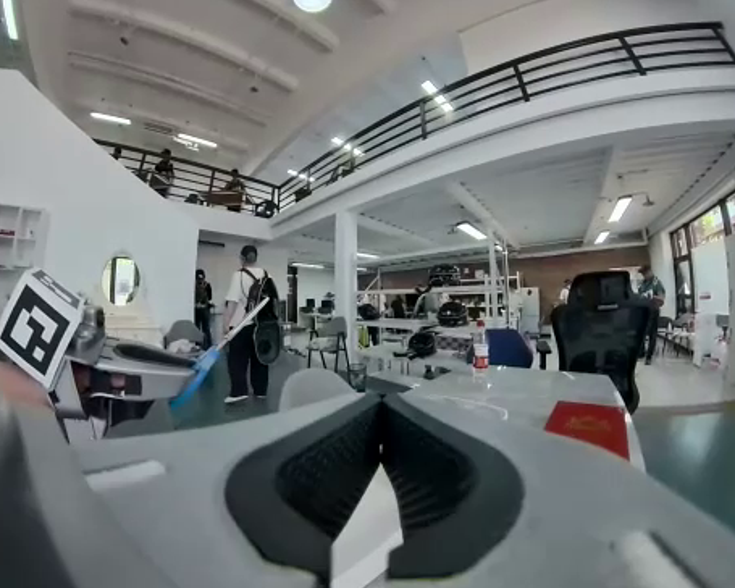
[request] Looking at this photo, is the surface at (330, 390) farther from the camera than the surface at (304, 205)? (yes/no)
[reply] No
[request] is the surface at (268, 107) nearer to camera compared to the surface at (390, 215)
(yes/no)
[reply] No
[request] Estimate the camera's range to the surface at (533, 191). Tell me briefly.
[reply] 9.5ft.
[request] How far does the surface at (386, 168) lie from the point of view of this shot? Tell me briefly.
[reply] Maybe 9.0ft.
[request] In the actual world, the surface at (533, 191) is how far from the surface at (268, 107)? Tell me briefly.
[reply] Estimated: 21.1ft.
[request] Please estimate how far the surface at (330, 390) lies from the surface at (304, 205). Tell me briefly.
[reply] ~12.3ft
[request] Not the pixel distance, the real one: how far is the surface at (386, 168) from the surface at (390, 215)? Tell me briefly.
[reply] ~5.1ft
